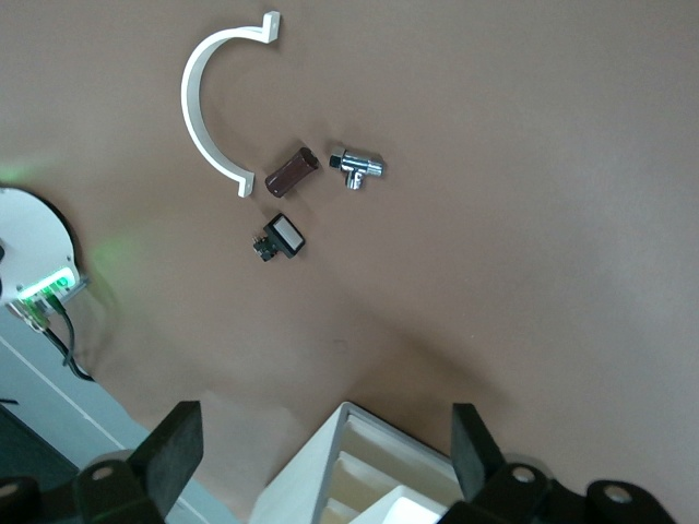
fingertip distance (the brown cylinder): 0.35 m
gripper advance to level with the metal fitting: 0.31 m
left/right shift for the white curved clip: 0.08 m left
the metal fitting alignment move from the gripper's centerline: 0.01 m right, then 0.14 m up
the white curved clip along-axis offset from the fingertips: 0.27 m
